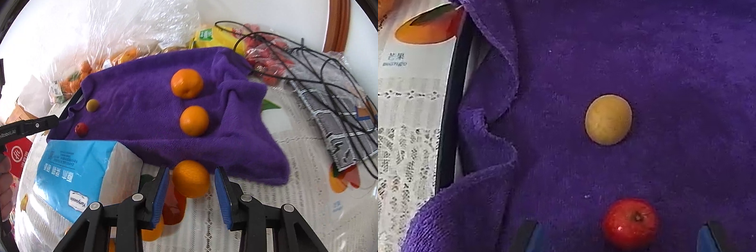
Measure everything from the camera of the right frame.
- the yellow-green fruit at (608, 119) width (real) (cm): 2.4
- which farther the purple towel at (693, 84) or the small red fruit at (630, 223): purple towel
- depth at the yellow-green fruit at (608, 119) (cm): 19.6
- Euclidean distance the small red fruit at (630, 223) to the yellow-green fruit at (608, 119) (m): 0.054
